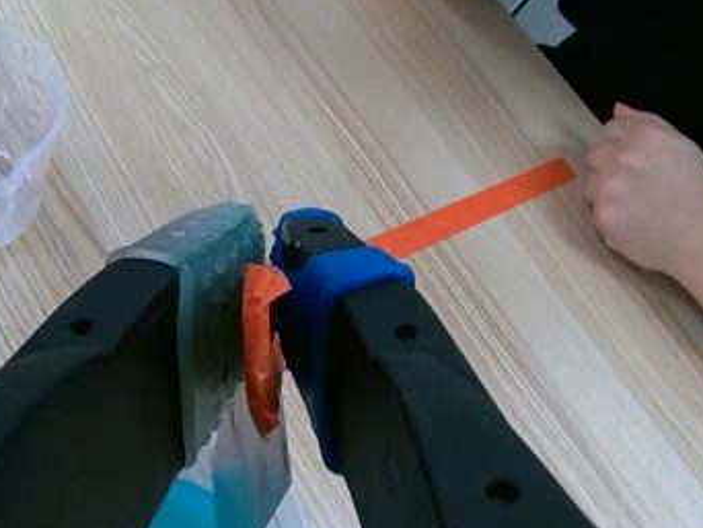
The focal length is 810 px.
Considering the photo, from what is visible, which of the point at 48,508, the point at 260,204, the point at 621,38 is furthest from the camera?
the point at 621,38

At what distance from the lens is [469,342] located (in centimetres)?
47.7

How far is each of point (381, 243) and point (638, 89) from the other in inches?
10.75

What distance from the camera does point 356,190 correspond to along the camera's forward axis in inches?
19.77

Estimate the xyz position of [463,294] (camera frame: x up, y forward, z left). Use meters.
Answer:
(-0.018, 0.493, -0.068)

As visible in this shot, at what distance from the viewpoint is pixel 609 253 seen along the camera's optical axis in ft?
1.822

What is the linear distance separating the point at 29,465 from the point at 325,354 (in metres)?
0.041

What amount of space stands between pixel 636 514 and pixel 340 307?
1.371ft

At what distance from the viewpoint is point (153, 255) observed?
0.345ft

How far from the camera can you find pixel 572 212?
0.561 metres

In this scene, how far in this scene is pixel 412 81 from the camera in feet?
1.863

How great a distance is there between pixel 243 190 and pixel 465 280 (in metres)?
0.146

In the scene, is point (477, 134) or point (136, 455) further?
point (477, 134)

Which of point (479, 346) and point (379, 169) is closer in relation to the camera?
point (479, 346)

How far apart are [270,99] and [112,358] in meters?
0.443

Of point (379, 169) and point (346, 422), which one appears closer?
point (346, 422)

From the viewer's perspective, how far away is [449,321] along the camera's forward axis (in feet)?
1.573

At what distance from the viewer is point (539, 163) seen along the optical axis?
57.5 cm

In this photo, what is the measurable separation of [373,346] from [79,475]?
33 mm

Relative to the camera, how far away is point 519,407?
46.8 centimetres

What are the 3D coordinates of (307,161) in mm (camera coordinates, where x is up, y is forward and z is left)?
(64, 499, 27)

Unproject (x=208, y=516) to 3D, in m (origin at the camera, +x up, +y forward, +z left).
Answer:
(-0.109, 0.354, 0.062)

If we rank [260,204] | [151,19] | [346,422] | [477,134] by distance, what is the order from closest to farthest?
[346,422], [260,204], [151,19], [477,134]
